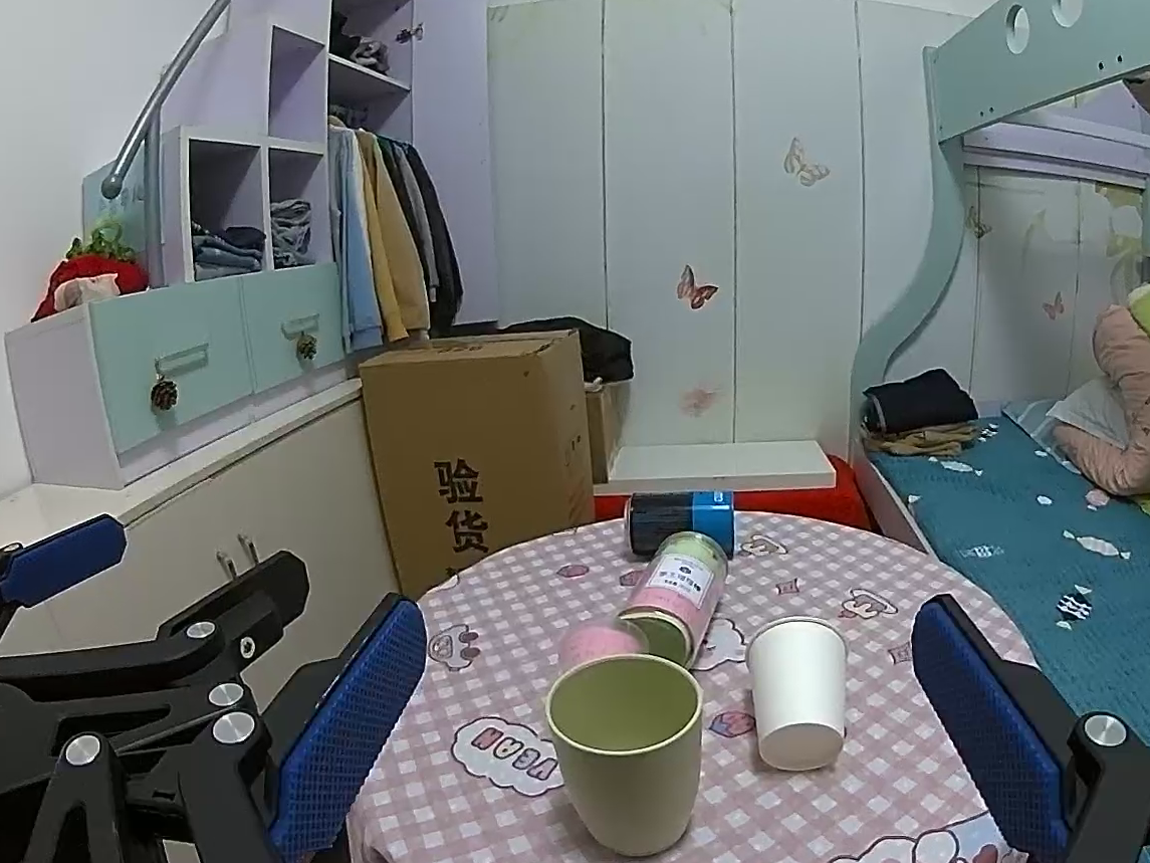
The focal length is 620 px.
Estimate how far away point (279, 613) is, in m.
0.12
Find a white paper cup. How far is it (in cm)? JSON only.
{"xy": [795, 656], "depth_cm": 37.9}
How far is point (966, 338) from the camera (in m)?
1.83
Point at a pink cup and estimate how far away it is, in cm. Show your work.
Pixel: (595, 638)
Endpoints: (559, 649), (638, 631)
Size in the image = sqrt((638 - 559)^2 + (649 - 631)^2) = 81 px
Actual size: about 5.7 cm
Distance from the camera = focal length * actual size / size in the image = 620 * 5.7 / 81 = 43.6 cm
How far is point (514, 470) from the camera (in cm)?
128.3
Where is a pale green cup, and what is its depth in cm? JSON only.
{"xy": [623, 715], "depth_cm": 32.7}
